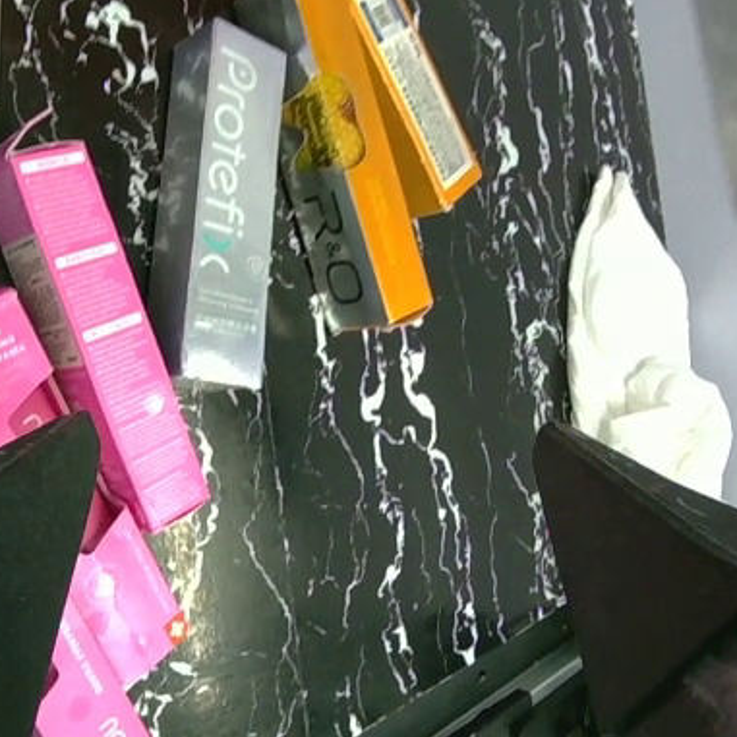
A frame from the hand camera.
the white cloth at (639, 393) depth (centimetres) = 62.0
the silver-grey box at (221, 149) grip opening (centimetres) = 5.3
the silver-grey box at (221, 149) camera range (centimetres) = 34.4
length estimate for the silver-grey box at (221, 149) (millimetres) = 169
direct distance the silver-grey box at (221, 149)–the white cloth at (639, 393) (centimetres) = 43.1
